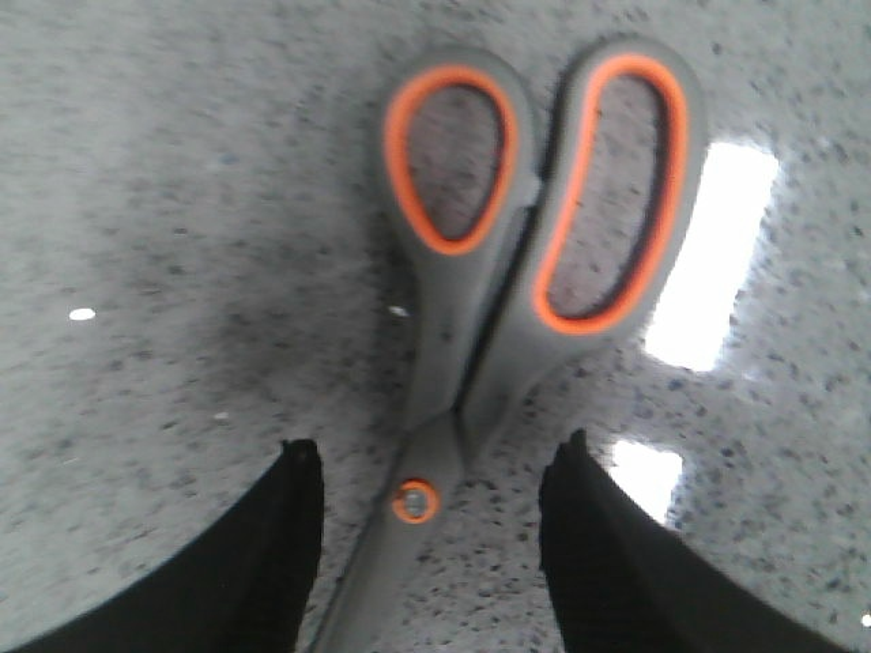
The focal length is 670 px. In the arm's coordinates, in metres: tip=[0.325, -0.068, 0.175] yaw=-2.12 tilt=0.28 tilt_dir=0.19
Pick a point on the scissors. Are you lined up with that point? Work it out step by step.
Scissors: pixel (491, 329)
Where the gripper would land: (467, 407)
Gap right in the image ≈ 0.005 m
Gap up in the image ≈ 0.020 m
Image right, in the arm's axes = (cos(yaw), sin(yaw)) = (cos(-2.12), sin(-2.12)) = (-0.522, -0.853)
Image up, in the arm's axes = (-sin(yaw), cos(yaw)) = (0.853, -0.522)
Move = gap right × image right + gap up × image up = 0.005 × (-0.522, -0.853) + 0.020 × (0.853, -0.522) = (0.014, -0.015) m
Target = tip + move = (0.325, -0.068) + (0.014, -0.015) = (0.339, -0.083) m
Distance to move = √(0.014² + (-0.015)²) = 0.021 m
Lined up (within 0.02 m)? 0.021 ≥ 0.02, so no
